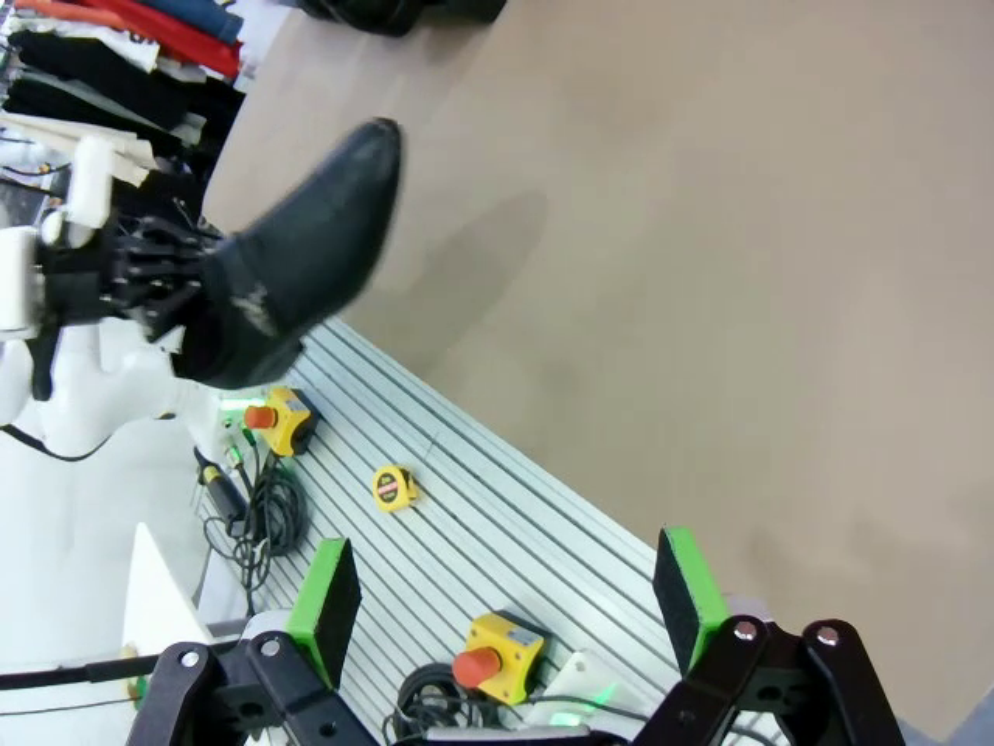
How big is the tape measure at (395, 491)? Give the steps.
Real span: about 5.8 cm
Endpoints: (395, 465), (395, 510)
Apparent span = 510 - 465 = 45 px
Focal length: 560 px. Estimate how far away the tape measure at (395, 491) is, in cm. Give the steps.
Depth = focal length * real span / apparent span = 560 * 5.8 / 45 = 72.2 cm
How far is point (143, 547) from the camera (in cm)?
97.6
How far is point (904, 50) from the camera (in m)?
0.290
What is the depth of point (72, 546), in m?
1.529
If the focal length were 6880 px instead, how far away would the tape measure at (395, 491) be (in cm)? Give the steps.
Depth = focal length * real span / apparent span = 6880 * 5.8 / 45 = 886.8 cm
